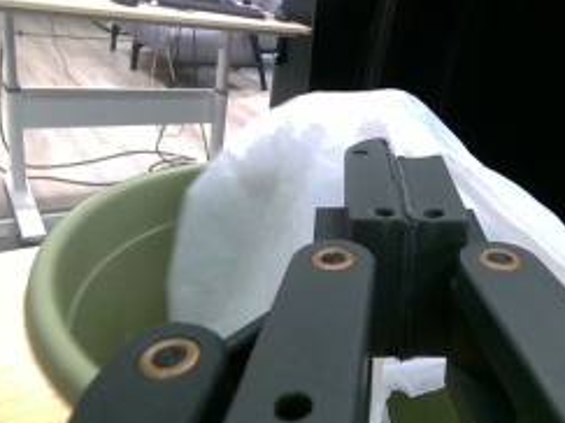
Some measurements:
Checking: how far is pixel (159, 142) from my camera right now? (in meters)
2.514 meters
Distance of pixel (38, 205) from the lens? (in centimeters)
188.5 centimeters
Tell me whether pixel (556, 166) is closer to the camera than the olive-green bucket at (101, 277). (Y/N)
N
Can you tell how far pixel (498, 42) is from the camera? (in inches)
50.9 inches
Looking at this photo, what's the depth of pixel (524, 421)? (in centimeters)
5.5 centimeters
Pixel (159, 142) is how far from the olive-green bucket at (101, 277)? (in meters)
2.353 meters
